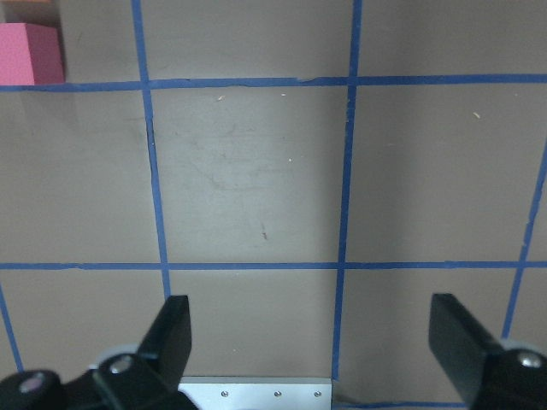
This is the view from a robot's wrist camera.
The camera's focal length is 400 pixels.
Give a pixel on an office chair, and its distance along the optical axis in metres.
No office chair in this image
